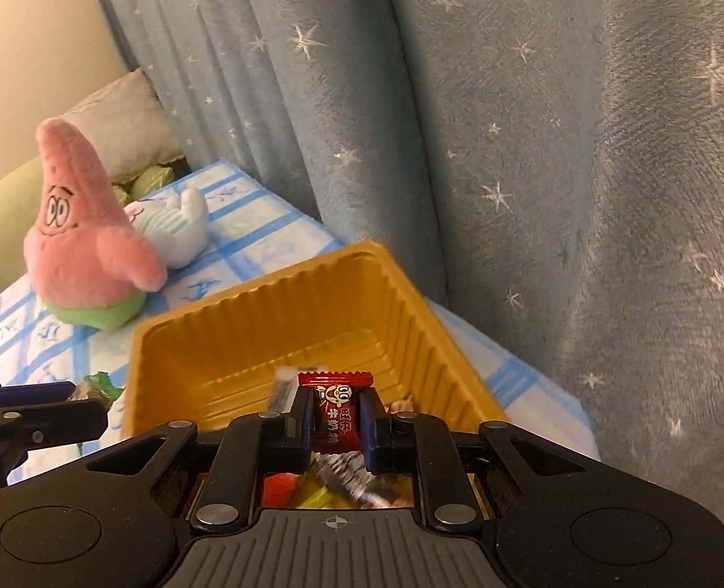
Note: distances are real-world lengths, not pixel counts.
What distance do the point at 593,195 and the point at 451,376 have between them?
13.7 cm

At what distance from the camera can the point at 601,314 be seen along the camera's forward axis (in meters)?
0.239

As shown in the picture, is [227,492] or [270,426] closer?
[227,492]

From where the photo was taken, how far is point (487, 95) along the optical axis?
0.280 m

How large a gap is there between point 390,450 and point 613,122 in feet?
0.640

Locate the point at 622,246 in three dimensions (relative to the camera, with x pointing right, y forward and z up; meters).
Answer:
(0.156, 0.204, 0.028)

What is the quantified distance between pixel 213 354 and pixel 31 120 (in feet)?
5.075

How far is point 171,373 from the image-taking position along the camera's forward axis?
0.974ft

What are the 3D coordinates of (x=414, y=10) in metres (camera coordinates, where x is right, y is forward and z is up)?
(0.045, 0.262, 0.224)

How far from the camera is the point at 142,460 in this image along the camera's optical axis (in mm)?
73

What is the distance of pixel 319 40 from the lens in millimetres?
265

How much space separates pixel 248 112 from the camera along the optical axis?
1.932 feet

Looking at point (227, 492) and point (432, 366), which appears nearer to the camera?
point (227, 492)

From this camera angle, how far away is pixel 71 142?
1.017ft

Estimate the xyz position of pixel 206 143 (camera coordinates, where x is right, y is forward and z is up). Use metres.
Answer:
(-0.386, 0.922, 0.383)

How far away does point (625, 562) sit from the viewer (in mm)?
39

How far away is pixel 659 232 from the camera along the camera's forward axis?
183 millimetres

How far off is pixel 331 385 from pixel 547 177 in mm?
241

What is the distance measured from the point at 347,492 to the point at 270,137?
0.558 m

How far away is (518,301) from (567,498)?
35.7 centimetres

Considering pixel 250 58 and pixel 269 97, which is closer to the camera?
pixel 250 58

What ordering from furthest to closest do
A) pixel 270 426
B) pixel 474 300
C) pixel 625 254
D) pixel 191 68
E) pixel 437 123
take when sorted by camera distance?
pixel 191 68, pixel 474 300, pixel 437 123, pixel 625 254, pixel 270 426

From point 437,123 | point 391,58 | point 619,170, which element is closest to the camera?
point 619,170
